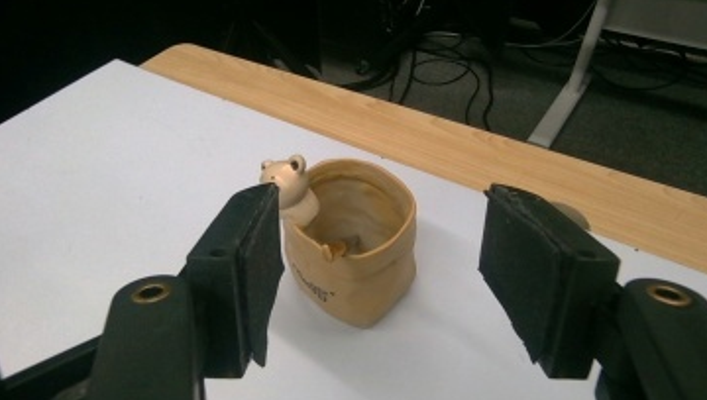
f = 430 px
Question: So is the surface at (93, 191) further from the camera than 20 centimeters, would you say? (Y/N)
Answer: Y.

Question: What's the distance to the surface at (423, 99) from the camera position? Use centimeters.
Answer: 161 centimeters.

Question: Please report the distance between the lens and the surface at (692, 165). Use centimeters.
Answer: 129 centimeters.

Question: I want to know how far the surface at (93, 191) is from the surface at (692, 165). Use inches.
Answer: 61 inches.

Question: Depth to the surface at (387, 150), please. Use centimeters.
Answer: 41 centimeters.

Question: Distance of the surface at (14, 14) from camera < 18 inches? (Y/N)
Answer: N.

